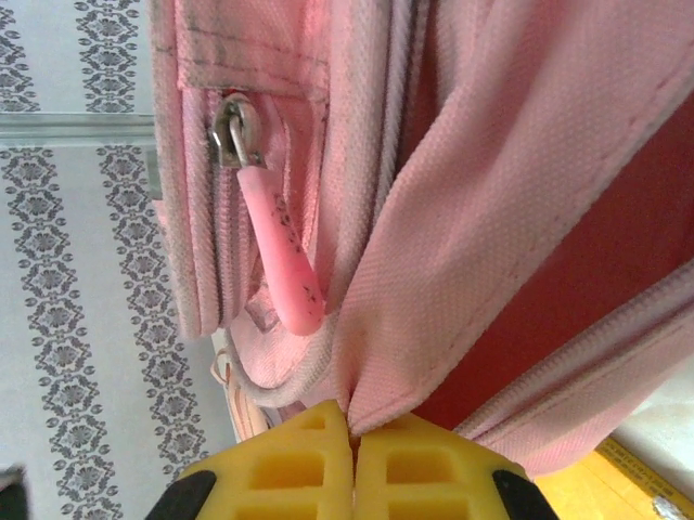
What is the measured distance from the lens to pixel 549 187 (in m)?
0.07

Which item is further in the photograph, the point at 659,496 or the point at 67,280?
the point at 67,280

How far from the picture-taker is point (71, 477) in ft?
1.96

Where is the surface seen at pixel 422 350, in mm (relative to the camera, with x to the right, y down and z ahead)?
(14, 16, 81)

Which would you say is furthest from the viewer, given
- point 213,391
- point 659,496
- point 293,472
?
point 213,391

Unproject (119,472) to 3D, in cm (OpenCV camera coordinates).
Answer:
(-33.6, 30.8, 62.4)

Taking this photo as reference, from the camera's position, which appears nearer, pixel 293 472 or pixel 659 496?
pixel 293 472

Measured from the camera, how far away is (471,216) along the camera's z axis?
0.256ft

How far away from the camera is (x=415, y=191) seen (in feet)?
0.26

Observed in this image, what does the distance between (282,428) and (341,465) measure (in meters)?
0.02

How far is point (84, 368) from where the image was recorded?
638mm

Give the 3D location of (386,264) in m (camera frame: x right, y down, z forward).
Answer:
(0.008, 0.000, 0.084)

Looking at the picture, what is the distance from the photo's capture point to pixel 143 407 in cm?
66.1

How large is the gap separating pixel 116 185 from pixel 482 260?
2.569ft

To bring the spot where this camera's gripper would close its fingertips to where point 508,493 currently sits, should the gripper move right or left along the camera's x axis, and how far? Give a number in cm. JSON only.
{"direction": "right", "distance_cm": 2.1}

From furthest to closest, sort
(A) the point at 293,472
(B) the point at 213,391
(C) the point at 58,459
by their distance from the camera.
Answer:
(B) the point at 213,391 > (C) the point at 58,459 > (A) the point at 293,472

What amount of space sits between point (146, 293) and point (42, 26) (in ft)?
1.28

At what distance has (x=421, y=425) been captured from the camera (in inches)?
3.08

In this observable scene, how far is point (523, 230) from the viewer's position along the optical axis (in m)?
0.08

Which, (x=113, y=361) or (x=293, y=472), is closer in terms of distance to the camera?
(x=293, y=472)

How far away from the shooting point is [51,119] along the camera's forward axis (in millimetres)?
671

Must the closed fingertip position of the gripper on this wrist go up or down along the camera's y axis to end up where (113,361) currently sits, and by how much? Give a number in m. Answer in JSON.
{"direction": "down", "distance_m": 0.115}

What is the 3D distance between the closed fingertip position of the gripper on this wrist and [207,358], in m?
0.68

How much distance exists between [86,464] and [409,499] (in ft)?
2.36

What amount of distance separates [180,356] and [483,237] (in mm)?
713

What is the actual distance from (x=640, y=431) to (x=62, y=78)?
2.457 ft

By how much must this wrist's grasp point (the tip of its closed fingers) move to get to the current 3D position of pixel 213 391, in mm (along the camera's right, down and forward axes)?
(-225, 178, 619)
